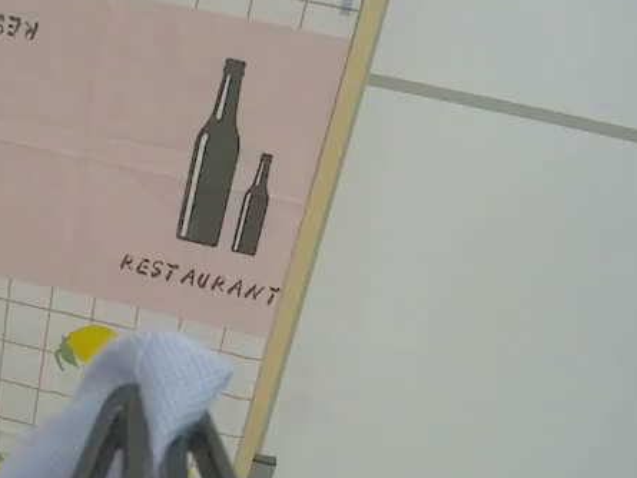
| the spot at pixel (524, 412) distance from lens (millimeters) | 986 |
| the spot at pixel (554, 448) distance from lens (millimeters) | 1001 |
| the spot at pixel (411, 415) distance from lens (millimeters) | 976 |
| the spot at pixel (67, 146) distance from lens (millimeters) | 686 |
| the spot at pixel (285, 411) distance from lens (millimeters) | 957 |
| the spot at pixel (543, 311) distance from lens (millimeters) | 955 |
